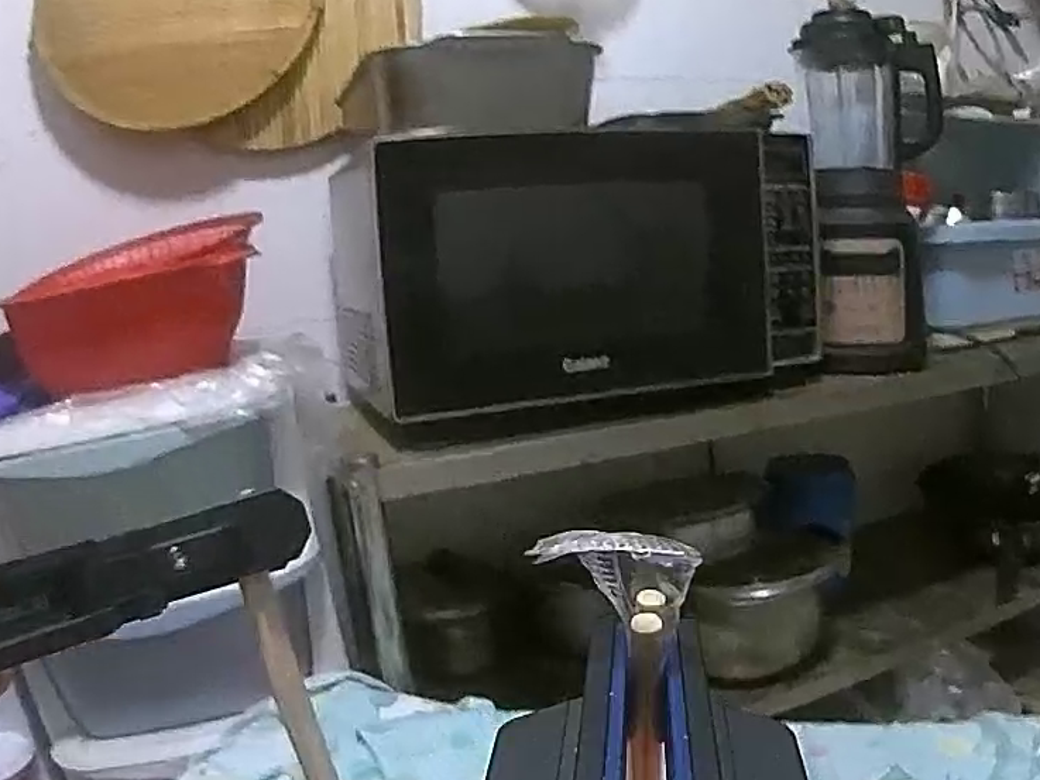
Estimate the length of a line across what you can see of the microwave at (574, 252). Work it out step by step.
Actual size: about 25.5 cm
Edge pixels: (570, 132), (580, 402)
Size in pixels = sqrt((580 - 570)^2 + (402 - 132)^2) = 270 px
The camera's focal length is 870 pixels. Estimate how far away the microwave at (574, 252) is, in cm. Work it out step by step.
Distance from the camera = focal length * actual size / size in pixels = 870 * 25.5 / 270 = 82.2 cm
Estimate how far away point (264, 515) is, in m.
0.19
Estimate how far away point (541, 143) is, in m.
0.76
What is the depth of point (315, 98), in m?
0.97
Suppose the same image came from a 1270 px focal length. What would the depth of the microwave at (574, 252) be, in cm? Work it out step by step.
Distance from the camera = focal length * actual size / size in pixels = 1270 * 25.5 / 270 = 119.9 cm
